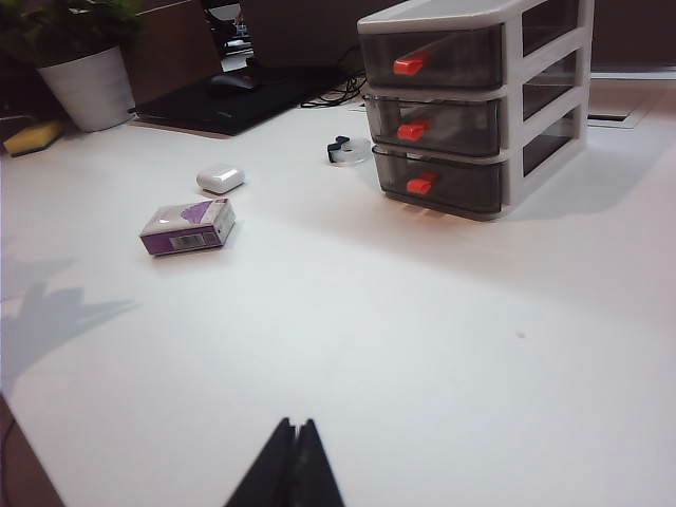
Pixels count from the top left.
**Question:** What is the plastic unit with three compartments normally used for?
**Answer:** Storing small items

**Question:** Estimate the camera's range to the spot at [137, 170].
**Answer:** 70.5 cm

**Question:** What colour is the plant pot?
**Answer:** White

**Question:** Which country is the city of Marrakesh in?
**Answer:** Marrakesh is in Morocco.

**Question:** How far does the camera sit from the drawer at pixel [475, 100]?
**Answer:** 35.1 cm

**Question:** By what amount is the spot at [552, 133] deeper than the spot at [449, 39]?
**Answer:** 11.1 cm

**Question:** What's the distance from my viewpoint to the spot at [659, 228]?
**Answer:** 35.1 cm

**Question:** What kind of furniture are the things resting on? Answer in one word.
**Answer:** Table

